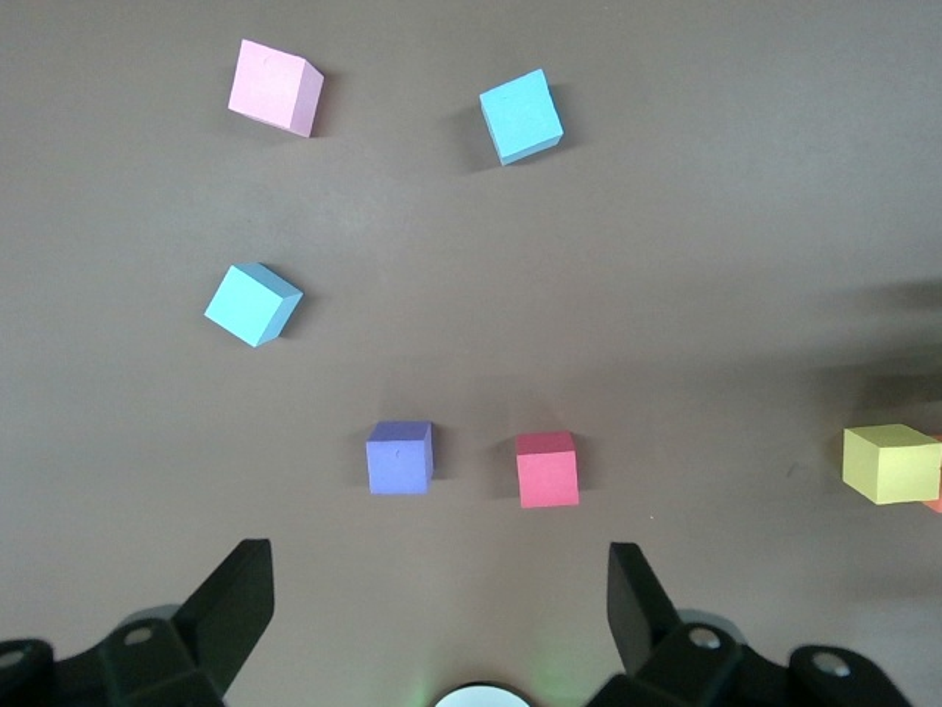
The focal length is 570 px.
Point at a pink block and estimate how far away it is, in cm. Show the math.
Location: (275, 87)
Edges: (264, 123), (287, 55)
Span in pixels = √((287 - 264)² + (123 - 55)²) = 72 px
True span ≈ 6.4 cm
Distance = focal length × true span / span in pixels = 570 × 6.4 / 72 = 50.7 cm
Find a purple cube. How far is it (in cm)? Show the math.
Location: (401, 464)
Edges: (399, 421), (399, 494)
Span in pixels = 494 - 421 = 73 px
True span ≈ 7.8 cm
Distance = focal length × true span / span in pixels = 570 × 7.8 / 73 = 60.9 cm
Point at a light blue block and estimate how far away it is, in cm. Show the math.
Location: (253, 302)
Edges: (221, 283), (285, 323)
Span in pixels = √((285 - 221)² + (323 - 283)²) = 75 px
True span ≈ 7.3 cm
Distance = focal length × true span / span in pixels = 570 × 7.3 / 75 = 55.5 cm
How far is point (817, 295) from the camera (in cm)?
59.4
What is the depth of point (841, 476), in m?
0.635
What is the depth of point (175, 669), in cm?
9.3
